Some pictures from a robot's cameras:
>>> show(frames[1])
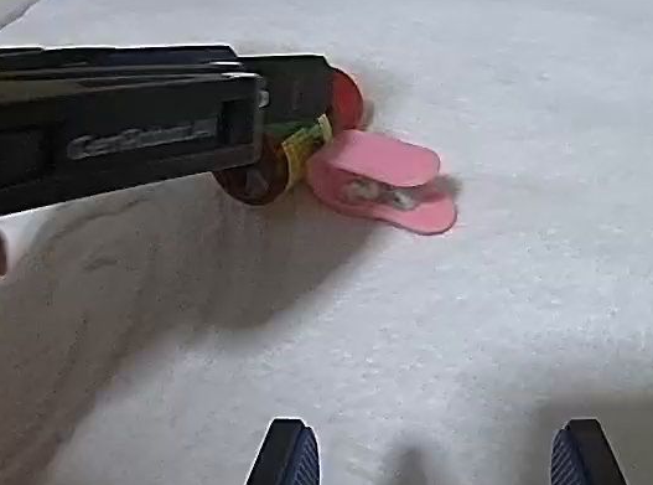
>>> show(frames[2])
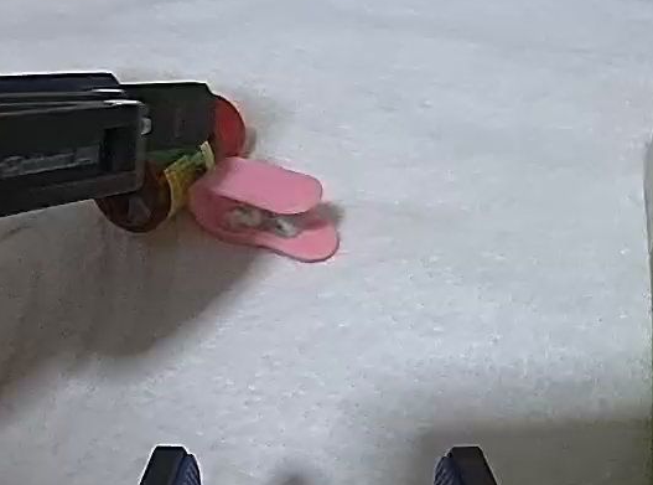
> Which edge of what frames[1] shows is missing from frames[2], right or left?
left
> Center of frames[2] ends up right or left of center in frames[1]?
right
